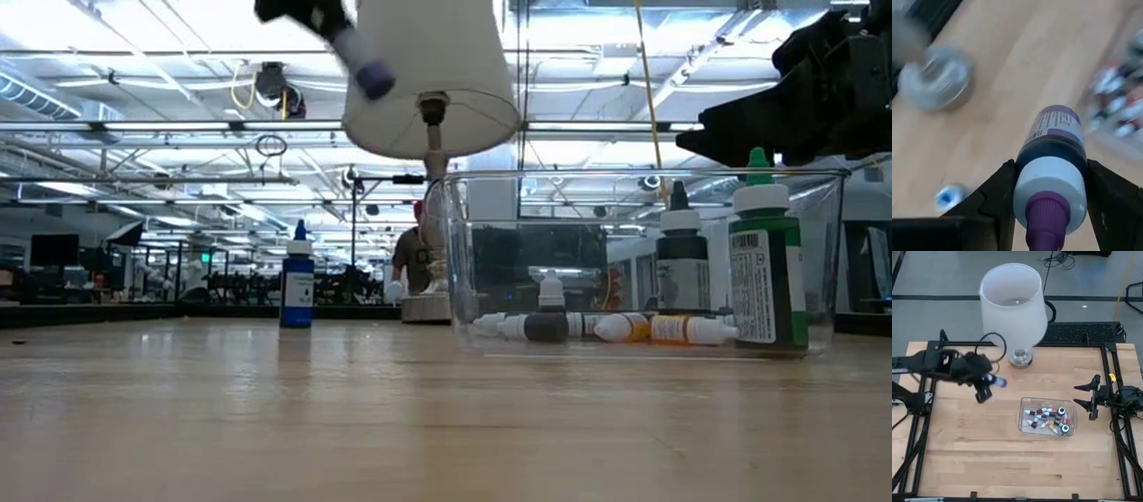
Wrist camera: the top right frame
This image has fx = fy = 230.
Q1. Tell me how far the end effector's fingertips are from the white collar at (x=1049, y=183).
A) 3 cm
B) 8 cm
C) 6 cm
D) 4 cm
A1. A

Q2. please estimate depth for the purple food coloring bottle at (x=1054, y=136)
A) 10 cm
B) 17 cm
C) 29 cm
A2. A

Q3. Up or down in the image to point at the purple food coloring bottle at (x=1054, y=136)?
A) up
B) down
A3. A

